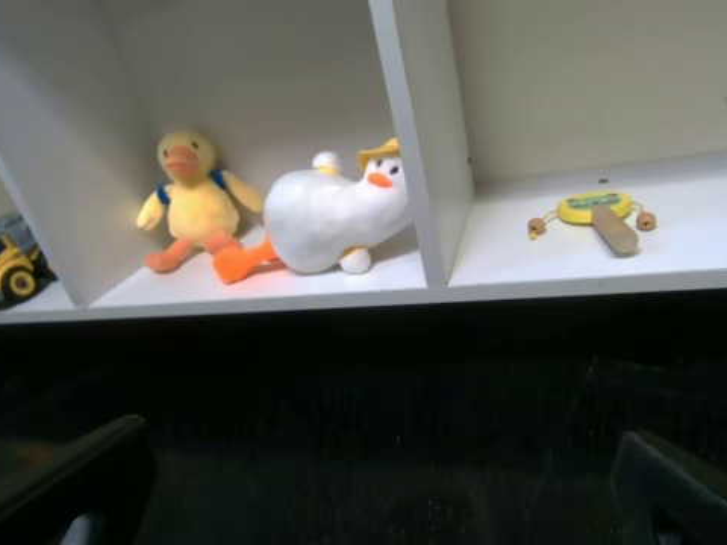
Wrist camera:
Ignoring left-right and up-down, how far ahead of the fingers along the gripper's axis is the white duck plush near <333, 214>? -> 24.9 cm
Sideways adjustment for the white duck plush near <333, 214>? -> 4.3 cm to the left
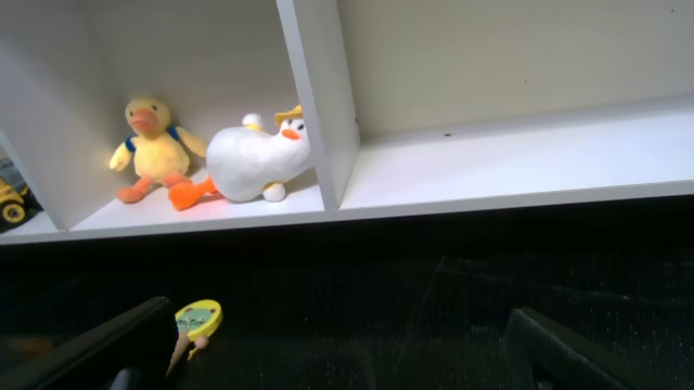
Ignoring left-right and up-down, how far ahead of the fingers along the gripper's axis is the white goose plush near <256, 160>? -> 24.2 cm
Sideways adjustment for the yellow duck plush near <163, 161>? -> 23.3 cm to the left
